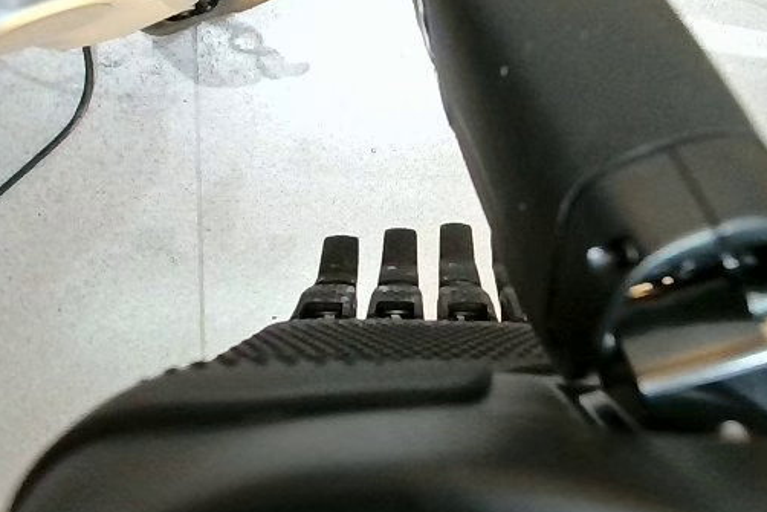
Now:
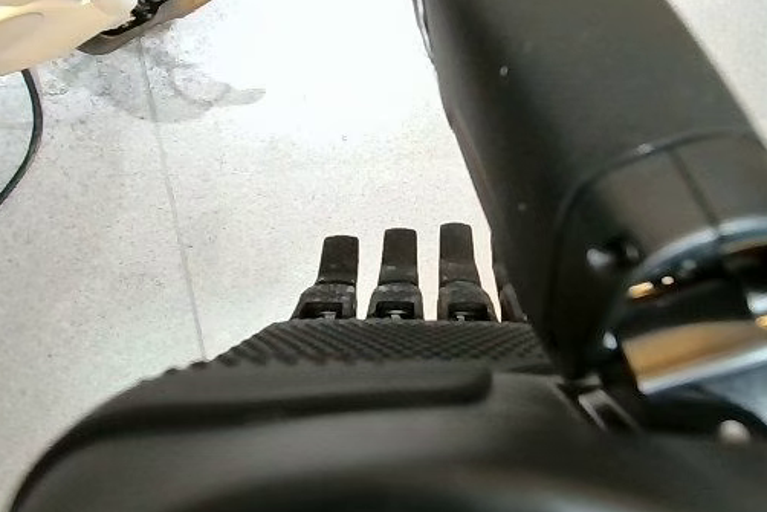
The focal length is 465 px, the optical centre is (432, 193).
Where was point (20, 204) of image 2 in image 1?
[58, 162]
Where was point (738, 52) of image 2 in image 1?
out of view
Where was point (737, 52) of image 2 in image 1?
out of view
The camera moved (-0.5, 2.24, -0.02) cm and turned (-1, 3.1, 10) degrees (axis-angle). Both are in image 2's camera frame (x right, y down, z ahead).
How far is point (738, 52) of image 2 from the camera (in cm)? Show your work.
In image 1: out of view, so can't triangulate
Estimated depth ≈ 77.4 cm
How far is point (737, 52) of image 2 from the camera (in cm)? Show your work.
In image 1: out of view, so can't triangulate
Estimated depth ≈ 77.3 cm
